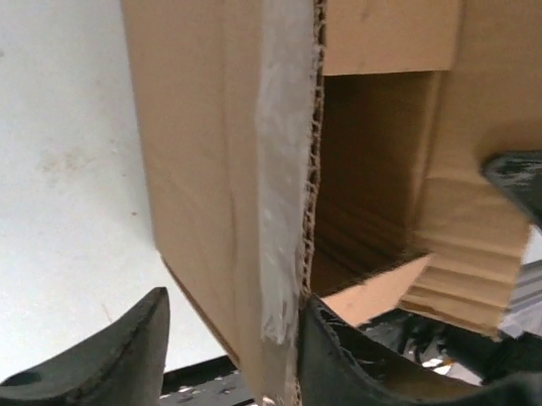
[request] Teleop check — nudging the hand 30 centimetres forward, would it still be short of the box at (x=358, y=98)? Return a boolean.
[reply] false
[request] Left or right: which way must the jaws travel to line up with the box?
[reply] right
